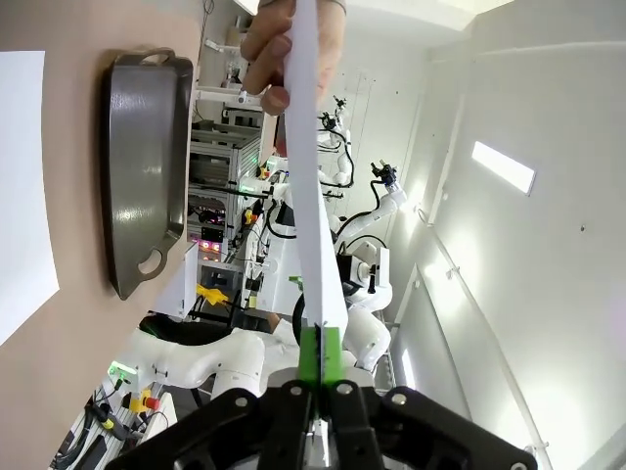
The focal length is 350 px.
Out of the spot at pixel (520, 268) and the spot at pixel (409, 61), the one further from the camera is the spot at pixel (409, 61).
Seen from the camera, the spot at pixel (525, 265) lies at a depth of 2.13 m.
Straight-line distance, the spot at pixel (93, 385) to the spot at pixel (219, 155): 1.73 m.
